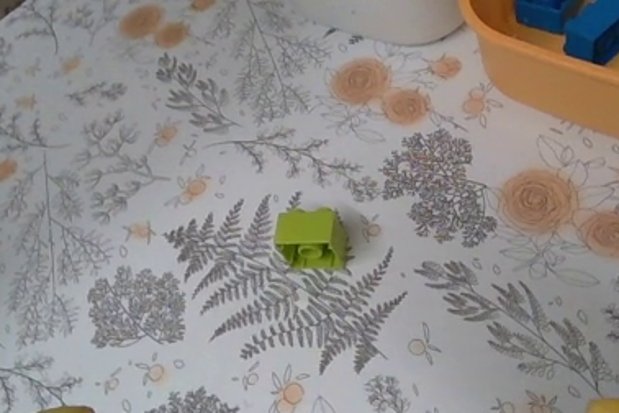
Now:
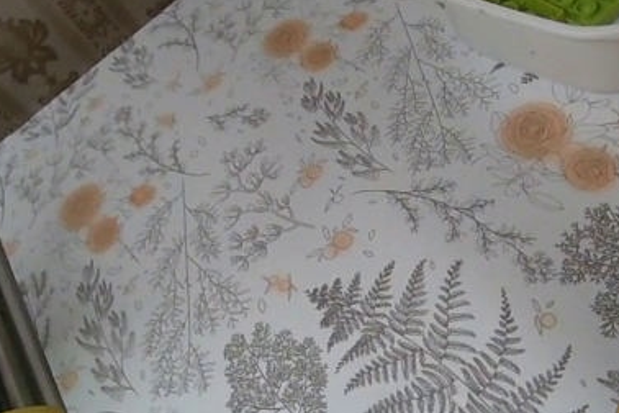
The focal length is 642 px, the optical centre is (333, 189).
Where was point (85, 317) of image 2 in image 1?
out of view
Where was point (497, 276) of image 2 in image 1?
[331, 200]
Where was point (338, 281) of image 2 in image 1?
[193, 221]
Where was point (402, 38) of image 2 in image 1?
[246, 14]
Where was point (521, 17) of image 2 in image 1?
out of view
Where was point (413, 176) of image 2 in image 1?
[258, 127]
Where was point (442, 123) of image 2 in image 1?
[283, 82]
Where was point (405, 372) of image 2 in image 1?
[254, 289]
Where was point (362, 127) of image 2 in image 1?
[212, 91]
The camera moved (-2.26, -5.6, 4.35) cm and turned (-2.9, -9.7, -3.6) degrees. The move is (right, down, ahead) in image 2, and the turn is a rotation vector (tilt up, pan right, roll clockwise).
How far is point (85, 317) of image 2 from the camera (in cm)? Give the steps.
Same point in image 1: out of view, so can't triangulate
Depth by eye ≈ 42.3 cm
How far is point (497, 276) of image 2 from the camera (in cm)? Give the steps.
Same point in image 1: (331, 200)
Lens distortion: small
Without the rotation = (331, 200) rotated by (2.9, 9.7, 3.6) degrees = (441, 171)
Shift in y = 171 − 276 = -105 px
Pixels from centre = 171 − 189 = -18 px
Depth = (focal length × move down − pixels from centre × move ahead) ÷ shift = (642 × (-5.6) − (-18) × 4.35) ÷ (-105) = (-3595.2 − (-78.3)) ÷ (-105) = -3516.9 ÷ (-105) = 33.5 cm
